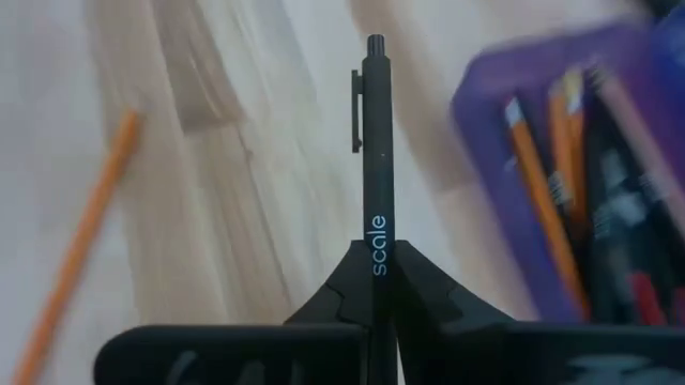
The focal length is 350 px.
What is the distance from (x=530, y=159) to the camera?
0.681 ft

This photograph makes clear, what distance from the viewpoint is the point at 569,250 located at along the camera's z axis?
192 millimetres

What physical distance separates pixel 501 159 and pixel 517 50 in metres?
0.075

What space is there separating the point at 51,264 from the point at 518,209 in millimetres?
246

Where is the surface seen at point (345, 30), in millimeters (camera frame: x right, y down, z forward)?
(1, -113, 236)

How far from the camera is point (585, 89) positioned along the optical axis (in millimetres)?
229

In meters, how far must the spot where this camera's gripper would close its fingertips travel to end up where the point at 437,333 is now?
0.052

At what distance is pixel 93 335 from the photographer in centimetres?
17.3

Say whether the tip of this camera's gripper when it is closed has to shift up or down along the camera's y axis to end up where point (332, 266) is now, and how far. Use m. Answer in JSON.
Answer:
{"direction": "down", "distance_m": 0.021}

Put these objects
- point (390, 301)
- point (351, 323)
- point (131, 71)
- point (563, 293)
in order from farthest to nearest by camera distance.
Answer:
1. point (131, 71)
2. point (563, 293)
3. point (390, 301)
4. point (351, 323)

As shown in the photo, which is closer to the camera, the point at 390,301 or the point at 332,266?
the point at 390,301

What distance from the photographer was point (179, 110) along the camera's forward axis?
0.210 metres

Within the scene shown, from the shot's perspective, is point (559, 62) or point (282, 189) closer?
point (282, 189)

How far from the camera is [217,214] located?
0.195 m

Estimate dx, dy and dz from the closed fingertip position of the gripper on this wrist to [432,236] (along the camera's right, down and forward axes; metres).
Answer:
(0.041, 0.005, 0.092)

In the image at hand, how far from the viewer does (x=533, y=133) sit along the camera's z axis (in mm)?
218

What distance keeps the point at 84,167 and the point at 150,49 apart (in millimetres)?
84

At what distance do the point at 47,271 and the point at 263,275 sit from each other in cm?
11.1

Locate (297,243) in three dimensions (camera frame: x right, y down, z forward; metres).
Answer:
(-0.026, 0.027, 0.194)

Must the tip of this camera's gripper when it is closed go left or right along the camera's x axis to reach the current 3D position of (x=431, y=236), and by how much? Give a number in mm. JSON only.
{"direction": "right", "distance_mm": 40}

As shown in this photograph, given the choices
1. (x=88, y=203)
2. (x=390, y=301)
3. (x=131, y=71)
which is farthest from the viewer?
(x=131, y=71)

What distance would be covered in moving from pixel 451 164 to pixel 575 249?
0.083 m

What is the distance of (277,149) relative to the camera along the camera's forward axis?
208 millimetres

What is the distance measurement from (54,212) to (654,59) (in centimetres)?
36.9

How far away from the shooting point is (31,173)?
0.192 meters

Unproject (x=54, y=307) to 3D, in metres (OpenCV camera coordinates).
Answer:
(-0.147, 0.056, 0.174)

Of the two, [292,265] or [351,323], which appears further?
[292,265]
